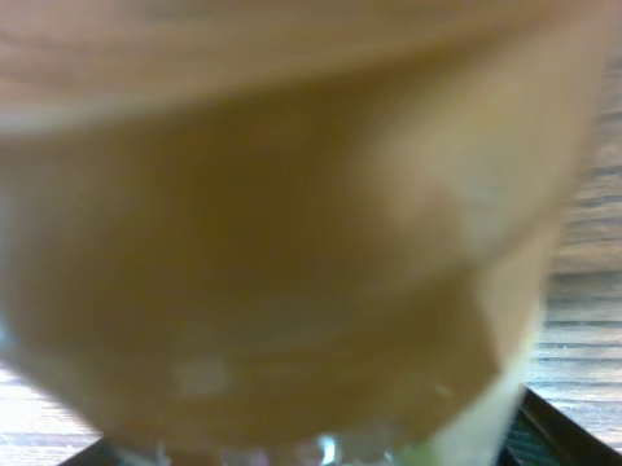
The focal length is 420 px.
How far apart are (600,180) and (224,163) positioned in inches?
2.36

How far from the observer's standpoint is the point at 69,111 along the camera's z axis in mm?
69

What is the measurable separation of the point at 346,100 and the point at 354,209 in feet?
0.060

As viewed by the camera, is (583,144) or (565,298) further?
(565,298)

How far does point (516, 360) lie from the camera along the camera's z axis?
3.56 inches

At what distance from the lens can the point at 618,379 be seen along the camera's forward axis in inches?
3.60

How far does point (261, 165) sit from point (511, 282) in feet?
0.166

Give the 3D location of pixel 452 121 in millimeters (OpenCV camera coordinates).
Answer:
(20, -16, 58)

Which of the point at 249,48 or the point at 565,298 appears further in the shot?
the point at 565,298

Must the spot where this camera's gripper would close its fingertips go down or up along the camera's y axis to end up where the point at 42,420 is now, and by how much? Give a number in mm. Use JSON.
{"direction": "down", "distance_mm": 31}

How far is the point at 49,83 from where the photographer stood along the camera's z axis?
67 millimetres

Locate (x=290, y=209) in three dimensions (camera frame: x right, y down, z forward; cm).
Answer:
(-0.3, -0.4, 7.2)

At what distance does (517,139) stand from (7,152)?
84 mm

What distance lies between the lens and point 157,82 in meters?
0.064

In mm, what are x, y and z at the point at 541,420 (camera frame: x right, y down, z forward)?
(37, 30, 64)

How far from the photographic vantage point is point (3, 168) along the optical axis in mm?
79

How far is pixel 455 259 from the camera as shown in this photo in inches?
2.88

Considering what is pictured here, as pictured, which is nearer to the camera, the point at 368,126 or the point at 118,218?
the point at 368,126

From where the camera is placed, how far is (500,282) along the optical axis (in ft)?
0.250

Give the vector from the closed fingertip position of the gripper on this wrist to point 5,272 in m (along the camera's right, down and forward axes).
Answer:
(-0.076, -0.026, 0.004)

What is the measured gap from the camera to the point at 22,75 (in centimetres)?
6.7

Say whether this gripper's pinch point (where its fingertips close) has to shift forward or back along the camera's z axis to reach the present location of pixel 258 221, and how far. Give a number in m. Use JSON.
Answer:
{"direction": "back", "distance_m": 0.020}

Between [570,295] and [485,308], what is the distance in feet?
0.055

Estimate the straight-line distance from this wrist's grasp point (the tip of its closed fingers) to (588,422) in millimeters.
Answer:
67

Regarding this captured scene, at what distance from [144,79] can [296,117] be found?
0.023 meters
